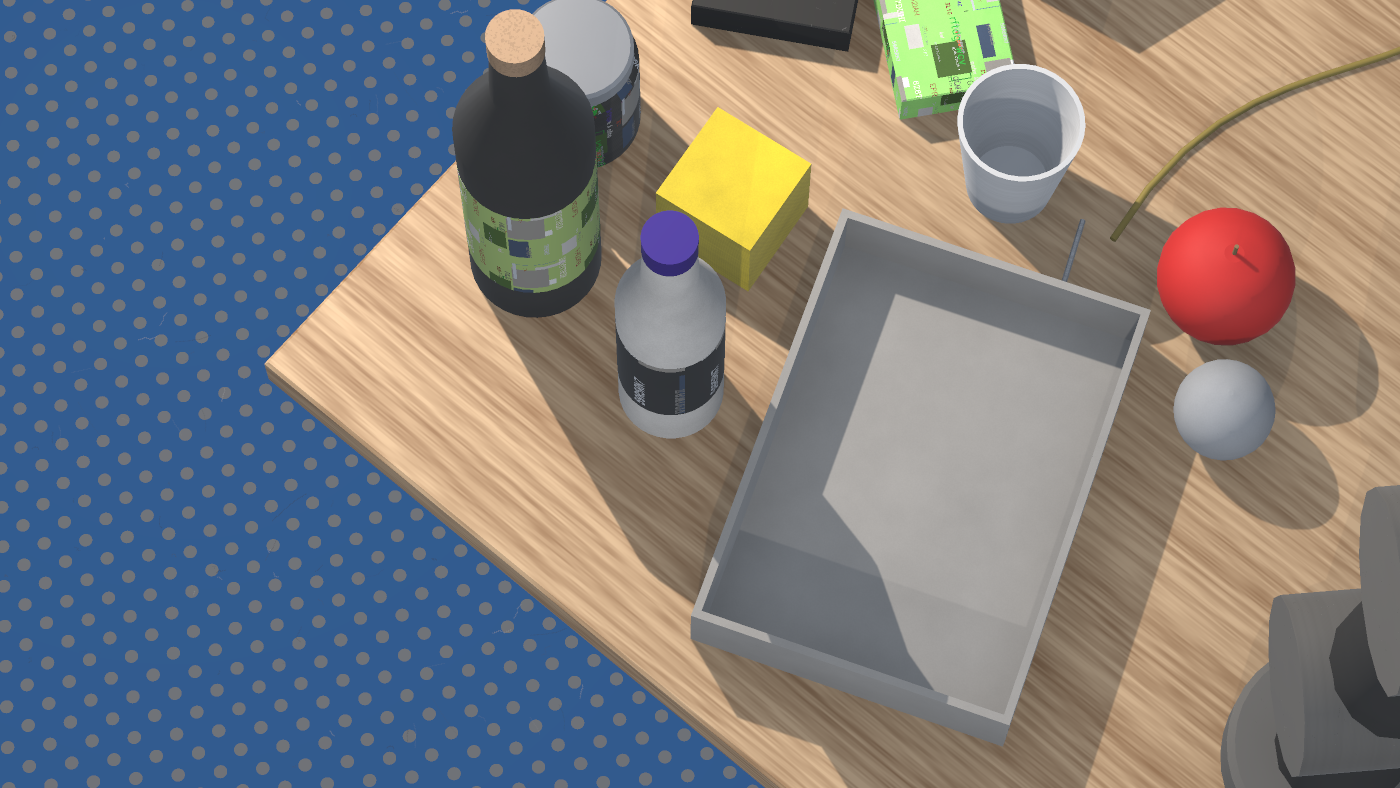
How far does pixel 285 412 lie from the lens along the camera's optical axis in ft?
10.208

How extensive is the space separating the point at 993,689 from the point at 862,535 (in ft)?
0.375

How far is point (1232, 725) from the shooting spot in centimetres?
213.7

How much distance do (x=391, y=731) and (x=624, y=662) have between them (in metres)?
0.864

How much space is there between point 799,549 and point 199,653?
0.960m

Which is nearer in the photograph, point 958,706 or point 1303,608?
point 1303,608

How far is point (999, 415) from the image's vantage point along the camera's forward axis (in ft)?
7.312

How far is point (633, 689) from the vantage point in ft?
9.962

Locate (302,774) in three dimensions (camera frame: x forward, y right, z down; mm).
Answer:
(3013, -305, 292)

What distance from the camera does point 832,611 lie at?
218.9 cm

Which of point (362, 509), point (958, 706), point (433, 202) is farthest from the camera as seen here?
point (362, 509)

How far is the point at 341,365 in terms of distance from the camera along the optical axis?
224.1cm

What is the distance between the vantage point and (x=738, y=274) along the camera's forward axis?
2242mm

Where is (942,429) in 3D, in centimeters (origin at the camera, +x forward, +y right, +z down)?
(222.6, 13.8, 2.0)

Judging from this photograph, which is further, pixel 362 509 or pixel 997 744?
pixel 362 509

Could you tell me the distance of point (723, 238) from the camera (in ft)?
7.236

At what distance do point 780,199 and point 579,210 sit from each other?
0.134 metres

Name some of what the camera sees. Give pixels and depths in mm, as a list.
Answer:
- cube (737, 195): 2208 mm
